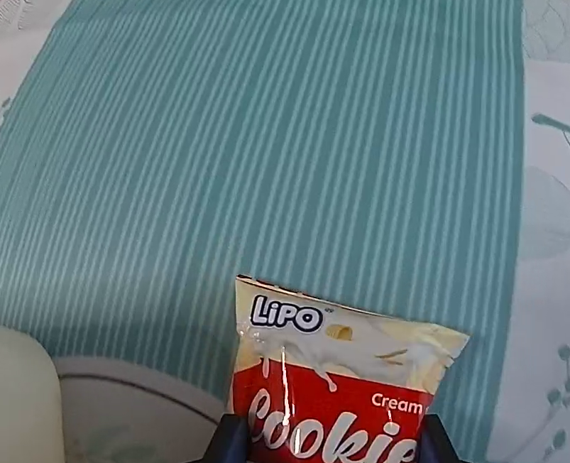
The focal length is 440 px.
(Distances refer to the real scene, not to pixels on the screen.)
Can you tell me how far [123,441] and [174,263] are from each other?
0.063m

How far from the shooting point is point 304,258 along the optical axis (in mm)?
139

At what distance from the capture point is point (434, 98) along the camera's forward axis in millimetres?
152

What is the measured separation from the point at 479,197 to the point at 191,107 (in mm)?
111

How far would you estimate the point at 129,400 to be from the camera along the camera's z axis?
5.20 inches

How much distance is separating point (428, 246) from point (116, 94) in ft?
0.462

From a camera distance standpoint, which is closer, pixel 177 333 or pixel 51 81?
pixel 177 333

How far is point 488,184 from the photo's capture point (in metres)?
0.139

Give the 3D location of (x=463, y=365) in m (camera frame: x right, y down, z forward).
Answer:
(0.055, 0.040, 0.122)

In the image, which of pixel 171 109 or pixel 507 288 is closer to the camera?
pixel 507 288

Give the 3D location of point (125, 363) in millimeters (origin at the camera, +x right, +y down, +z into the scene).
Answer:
(-55, 42, 136)

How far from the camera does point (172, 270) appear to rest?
14.4 centimetres

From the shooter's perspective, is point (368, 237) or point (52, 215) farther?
point (52, 215)

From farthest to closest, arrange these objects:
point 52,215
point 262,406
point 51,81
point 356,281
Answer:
point 51,81, point 52,215, point 356,281, point 262,406

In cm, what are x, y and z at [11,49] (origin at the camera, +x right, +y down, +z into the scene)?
(-15.8, -11.4, 20.3)

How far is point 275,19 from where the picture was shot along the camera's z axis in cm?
17.5

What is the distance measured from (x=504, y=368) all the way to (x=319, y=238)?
0.239 feet

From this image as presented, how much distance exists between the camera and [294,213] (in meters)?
0.144

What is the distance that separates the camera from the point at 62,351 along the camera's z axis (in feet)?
0.463

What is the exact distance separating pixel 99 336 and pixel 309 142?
100 millimetres

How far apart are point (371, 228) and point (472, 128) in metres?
0.055

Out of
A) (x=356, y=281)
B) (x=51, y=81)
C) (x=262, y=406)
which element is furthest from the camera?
(x=51, y=81)

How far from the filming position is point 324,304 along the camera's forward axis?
116 mm
